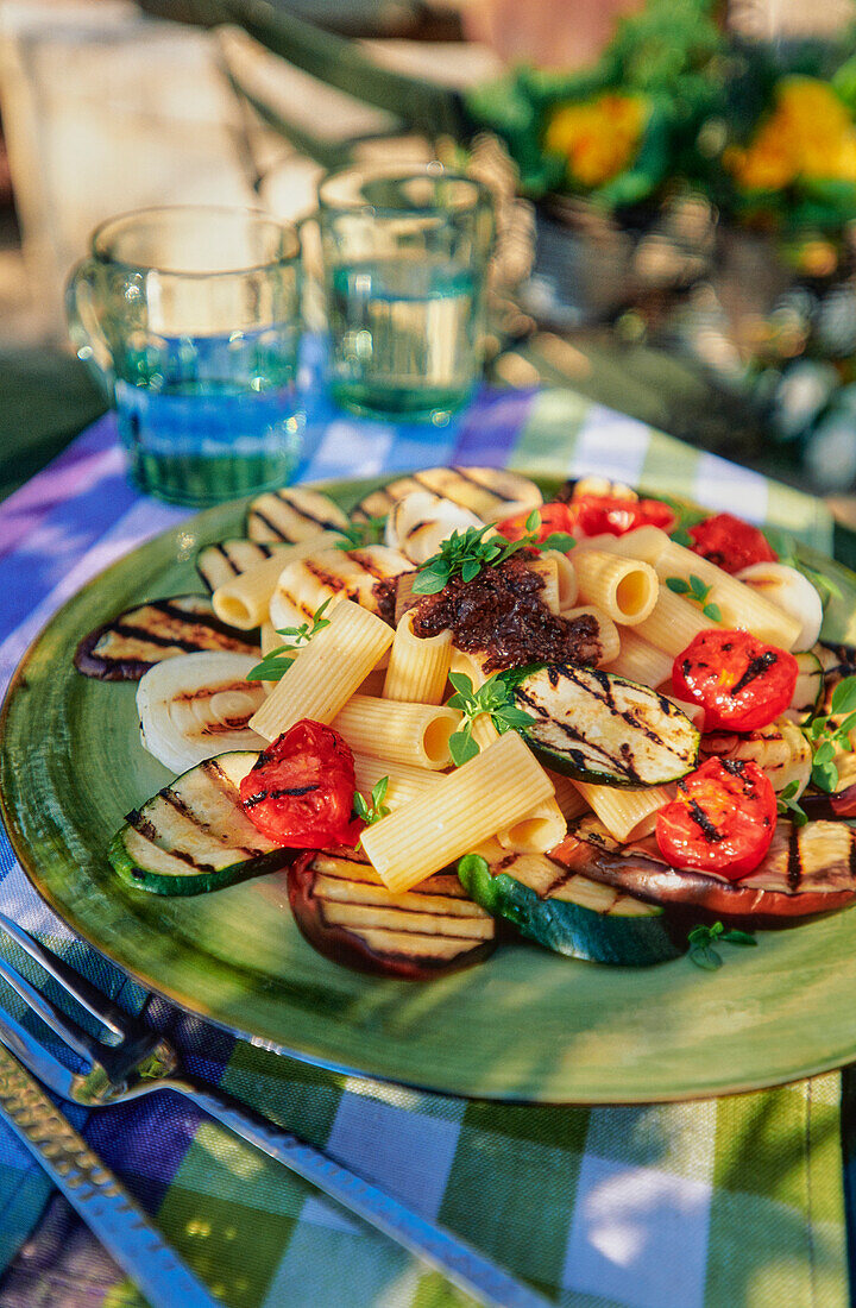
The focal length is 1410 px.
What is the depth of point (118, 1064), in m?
0.303
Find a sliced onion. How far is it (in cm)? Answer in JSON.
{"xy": [197, 708], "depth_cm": 37.1}
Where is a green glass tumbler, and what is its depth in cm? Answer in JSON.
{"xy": [195, 347], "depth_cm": 49.2}
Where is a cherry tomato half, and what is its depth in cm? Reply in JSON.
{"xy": [303, 788], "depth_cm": 32.9}
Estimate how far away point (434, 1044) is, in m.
0.288
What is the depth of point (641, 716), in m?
0.348
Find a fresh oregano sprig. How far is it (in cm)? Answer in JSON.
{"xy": [482, 553], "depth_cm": 36.8}
